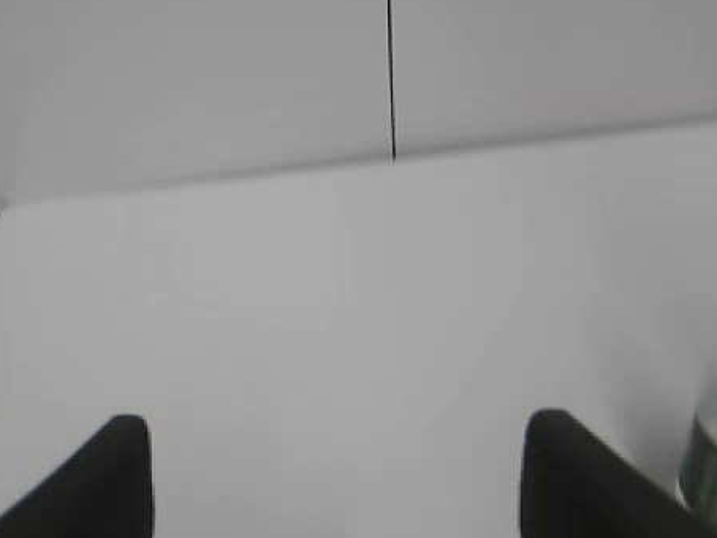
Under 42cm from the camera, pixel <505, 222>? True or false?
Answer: False
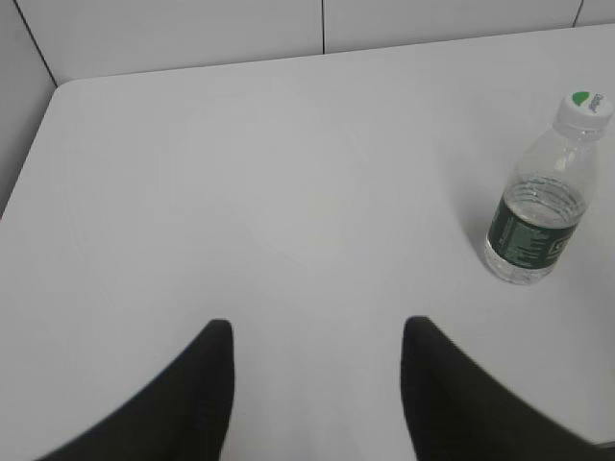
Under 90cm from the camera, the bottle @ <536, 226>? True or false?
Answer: True
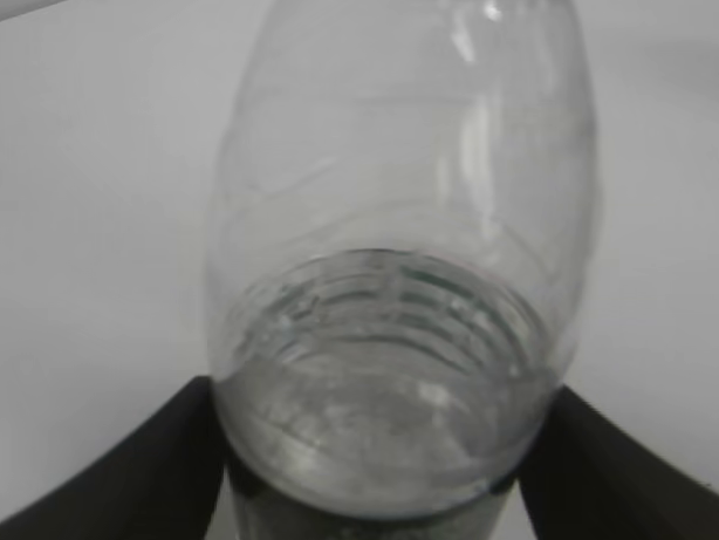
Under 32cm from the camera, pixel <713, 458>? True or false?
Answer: True
